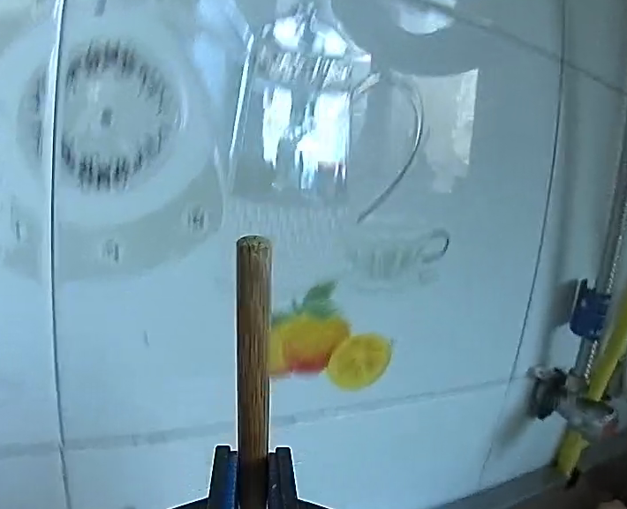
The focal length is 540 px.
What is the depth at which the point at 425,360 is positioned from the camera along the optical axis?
0.351 meters

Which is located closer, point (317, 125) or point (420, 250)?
point (317, 125)

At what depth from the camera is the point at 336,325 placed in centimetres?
30.8

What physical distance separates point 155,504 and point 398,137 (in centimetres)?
25.0

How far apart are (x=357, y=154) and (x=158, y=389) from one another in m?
0.161

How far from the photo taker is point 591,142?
0.392 m

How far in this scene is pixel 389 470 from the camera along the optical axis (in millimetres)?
364

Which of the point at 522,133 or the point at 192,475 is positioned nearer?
the point at 192,475

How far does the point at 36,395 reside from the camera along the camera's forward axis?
0.231 meters

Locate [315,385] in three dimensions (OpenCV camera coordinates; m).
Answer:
(0.002, 0.076, 0.311)

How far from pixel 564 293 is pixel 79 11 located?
15.52 inches

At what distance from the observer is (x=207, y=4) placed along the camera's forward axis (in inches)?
9.12

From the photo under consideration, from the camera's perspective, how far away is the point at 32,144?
20.8 cm

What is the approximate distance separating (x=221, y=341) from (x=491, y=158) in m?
0.207

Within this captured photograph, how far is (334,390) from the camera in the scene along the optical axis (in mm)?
319

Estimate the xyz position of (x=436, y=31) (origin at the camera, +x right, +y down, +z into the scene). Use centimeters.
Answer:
(7.4, -13.2, 29.7)

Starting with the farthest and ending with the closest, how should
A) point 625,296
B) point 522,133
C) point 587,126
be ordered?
point 625,296, point 587,126, point 522,133
